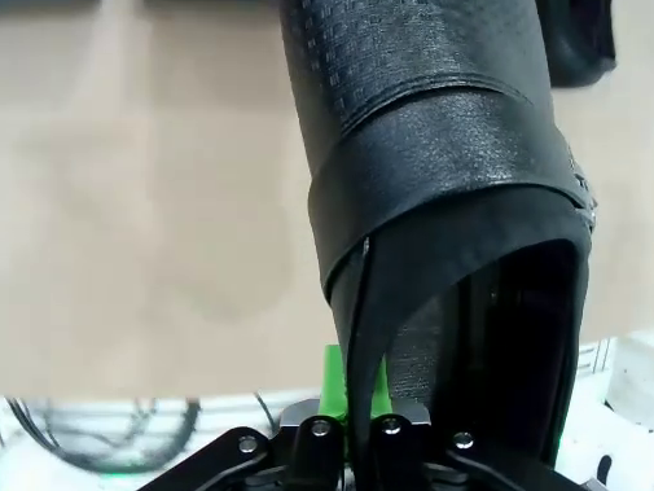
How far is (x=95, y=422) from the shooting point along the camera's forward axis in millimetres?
490

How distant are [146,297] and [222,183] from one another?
110 mm

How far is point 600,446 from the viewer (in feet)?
2.00

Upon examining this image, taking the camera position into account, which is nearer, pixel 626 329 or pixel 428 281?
pixel 428 281

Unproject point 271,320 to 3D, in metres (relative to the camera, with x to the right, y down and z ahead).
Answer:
(-0.048, 0.064, 0.394)

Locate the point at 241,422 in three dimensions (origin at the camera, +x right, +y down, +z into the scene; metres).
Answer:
(-0.109, 0.224, 0.556)

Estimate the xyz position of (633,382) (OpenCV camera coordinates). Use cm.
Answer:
(129.7, 58.3, 162.4)

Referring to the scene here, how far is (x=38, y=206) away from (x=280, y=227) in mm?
199

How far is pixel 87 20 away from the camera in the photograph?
0.30 meters

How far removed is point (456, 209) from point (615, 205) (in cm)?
53.6

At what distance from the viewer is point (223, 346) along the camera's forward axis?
15.11 inches

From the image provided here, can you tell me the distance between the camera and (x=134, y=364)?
1.188ft

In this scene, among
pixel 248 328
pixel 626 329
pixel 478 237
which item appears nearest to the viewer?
pixel 478 237

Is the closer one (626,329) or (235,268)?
(235,268)

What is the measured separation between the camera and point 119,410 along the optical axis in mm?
501

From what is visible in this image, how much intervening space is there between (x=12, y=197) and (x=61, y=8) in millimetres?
153

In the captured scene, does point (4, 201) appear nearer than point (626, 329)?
Yes

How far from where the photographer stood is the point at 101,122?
32.1 cm

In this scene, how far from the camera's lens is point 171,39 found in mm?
325

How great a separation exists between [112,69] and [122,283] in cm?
16.8

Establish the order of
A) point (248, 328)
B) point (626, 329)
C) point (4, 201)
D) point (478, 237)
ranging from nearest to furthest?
point (478, 237) → point (4, 201) → point (248, 328) → point (626, 329)

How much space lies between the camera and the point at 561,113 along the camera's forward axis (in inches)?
17.87

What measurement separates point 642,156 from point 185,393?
1.990 ft
